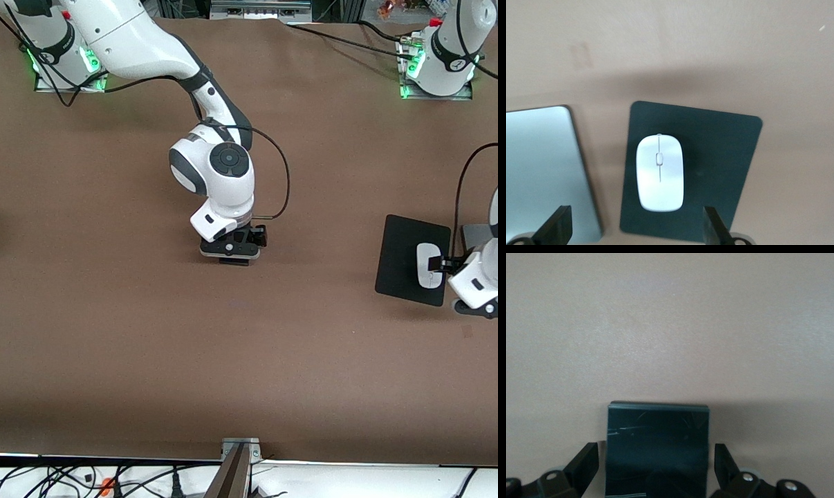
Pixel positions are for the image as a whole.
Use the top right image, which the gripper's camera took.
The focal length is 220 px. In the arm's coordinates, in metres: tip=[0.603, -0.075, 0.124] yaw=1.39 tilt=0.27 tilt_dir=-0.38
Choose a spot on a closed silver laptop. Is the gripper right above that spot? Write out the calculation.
Closed silver laptop: at (518, 171)
Going straight down, the gripper lands at: (648, 146)
Error right in the picture ≈ -0.174 m
Error up in the picture ≈ -0.037 m
Picture right, in the arm's axes = (cos(yaw), sin(yaw)) = (cos(1.39), sin(1.39)) = (0.180, 0.984)
Picture up, in the arm's axes = (-sin(yaw), cos(yaw)) = (-0.984, 0.180)
Move = error right * picture right + error up * picture up = -0.174 * (0.180, 0.984) + (-0.037) * (-0.984, 0.180) = (0.005, -0.178) m
Goal = tip + move = (0.603, -0.075) + (0.005, -0.178) = (0.608, -0.253) m
Length of the move = sqrt(0.005^2 + (-0.178)^2) = 0.178 m
Lined up (within 0.02 m)? 0.178 >= 0.02, so no
